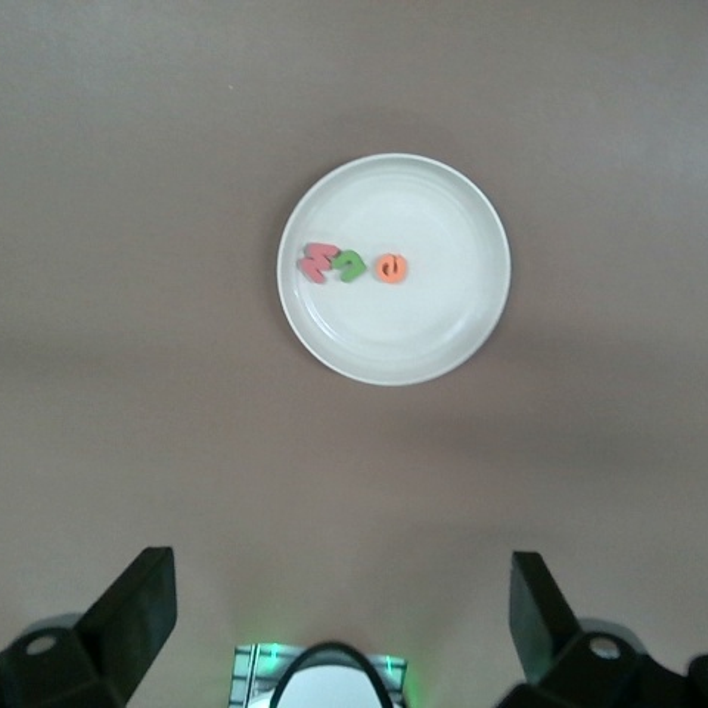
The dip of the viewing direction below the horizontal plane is 71 deg.
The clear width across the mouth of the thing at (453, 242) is 19 cm.
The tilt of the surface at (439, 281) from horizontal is 1 deg.
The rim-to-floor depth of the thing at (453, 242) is 2 cm.
